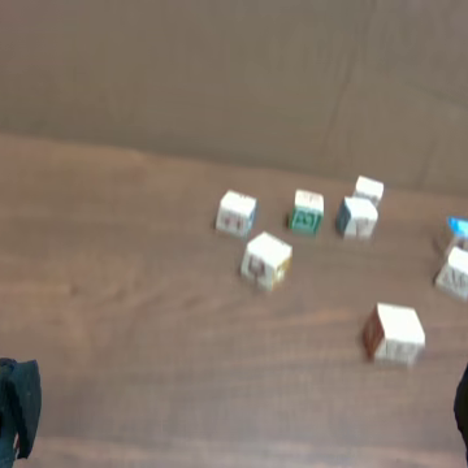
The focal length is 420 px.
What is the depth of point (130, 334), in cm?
29.3
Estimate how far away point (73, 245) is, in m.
0.363
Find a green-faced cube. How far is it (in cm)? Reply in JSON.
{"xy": [306, 216], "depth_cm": 42.7}
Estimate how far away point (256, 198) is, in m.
0.482
